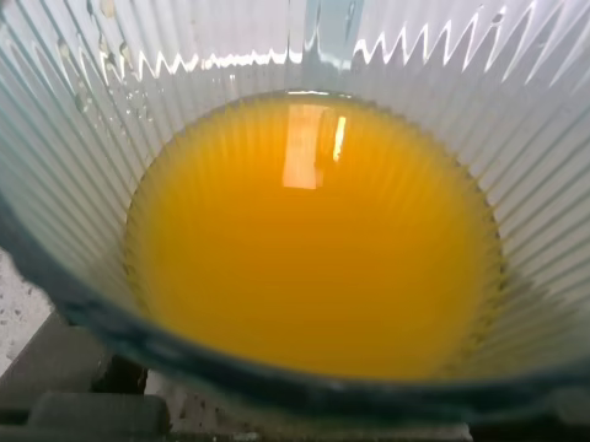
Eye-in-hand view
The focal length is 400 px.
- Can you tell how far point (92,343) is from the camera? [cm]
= 7.3
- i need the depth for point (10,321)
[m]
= 0.130
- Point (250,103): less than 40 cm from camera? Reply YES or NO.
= YES
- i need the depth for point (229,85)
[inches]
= 6.2
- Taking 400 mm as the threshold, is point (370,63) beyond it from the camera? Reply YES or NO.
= NO
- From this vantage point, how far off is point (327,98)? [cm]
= 16.7
